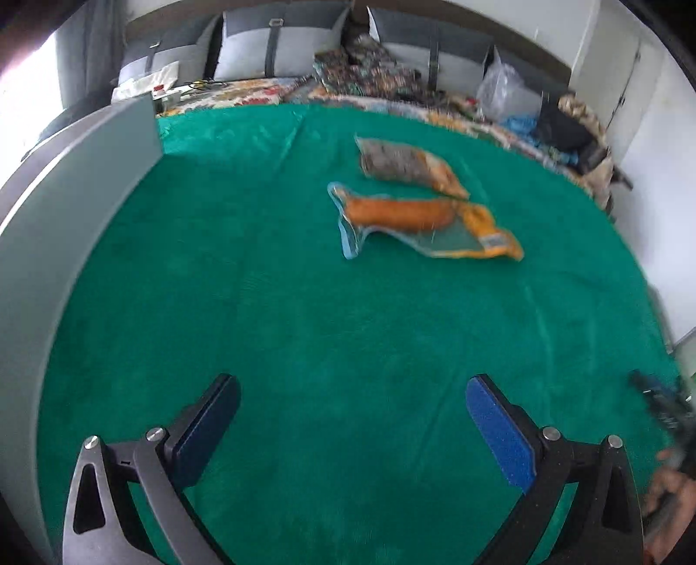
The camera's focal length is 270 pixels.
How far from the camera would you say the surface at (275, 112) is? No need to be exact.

36 cm

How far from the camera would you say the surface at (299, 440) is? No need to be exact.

12 cm

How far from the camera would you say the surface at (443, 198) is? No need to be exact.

26 cm

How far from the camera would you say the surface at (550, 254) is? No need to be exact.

25 cm

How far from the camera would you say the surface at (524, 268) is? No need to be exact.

22 cm

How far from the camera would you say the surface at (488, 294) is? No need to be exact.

20 cm

